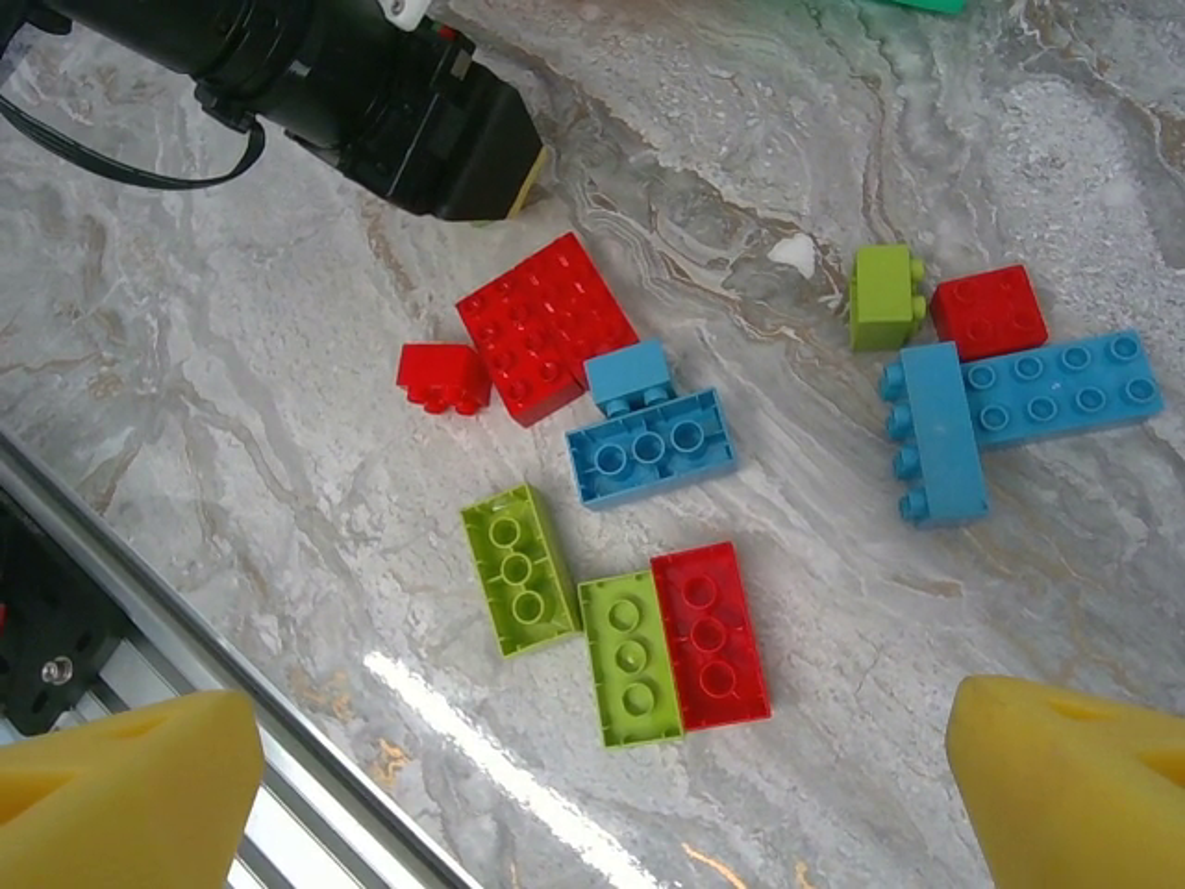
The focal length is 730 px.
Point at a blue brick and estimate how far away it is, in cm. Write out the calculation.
Position in the image: (669, 445)
Opposite edges: (574, 473), (727, 428)
Size in the image = √((727 - 574)² + (473 - 428)²) = 159 px
Physical size ≈ 6.4 cm
Depth = focal length · physical size / size in the image = 730 · 6.4 / 159 = 29.4 cm
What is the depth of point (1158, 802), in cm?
6.1
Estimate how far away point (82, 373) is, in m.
0.403
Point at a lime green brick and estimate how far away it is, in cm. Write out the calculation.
Position in the image: (524, 575)
Opposite edges: (500, 496), (544, 641)
Size in the image = √((544 - 500)² + (641 - 496)²) = 152 px
Physical size ≈ 6.2 cm
Depth = focal length · physical size / size in the image = 730 · 6.2 / 152 = 29.8 cm
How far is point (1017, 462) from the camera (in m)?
0.274
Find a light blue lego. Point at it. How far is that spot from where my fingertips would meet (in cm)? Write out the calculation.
Where the fingertips would meet: pixel (603, 719), depth ≈ 9.3 cm
Light blue lego: pixel (923, 384), depth ≈ 25.9 cm
Ahead = object depth - fingertip depth = 25.9 - 9.3 = 16.6 cm
Right of the fingertips ≈ 11.7 cm
Down from the fingertips ≈ -5.7 cm
Distance = √(ahead² + right² + down²) = √(16.6² + 11.7² + (-5.7)²) = 21.1 cm
